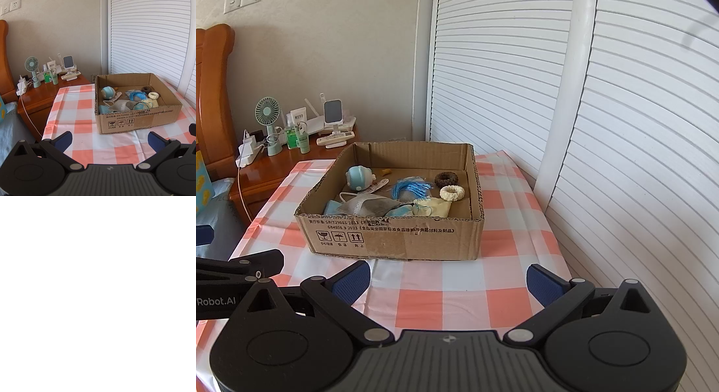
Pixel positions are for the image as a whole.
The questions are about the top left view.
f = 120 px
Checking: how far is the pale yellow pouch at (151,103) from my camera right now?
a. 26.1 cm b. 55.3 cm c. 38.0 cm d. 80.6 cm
c

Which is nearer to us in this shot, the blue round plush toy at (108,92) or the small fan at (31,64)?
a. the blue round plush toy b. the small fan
a

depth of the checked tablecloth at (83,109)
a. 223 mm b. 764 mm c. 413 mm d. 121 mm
c

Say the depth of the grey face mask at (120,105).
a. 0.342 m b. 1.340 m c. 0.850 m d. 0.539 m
a

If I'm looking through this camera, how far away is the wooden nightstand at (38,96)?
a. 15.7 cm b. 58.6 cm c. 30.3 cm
b

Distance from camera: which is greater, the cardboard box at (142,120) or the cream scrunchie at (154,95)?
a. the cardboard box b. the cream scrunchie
b

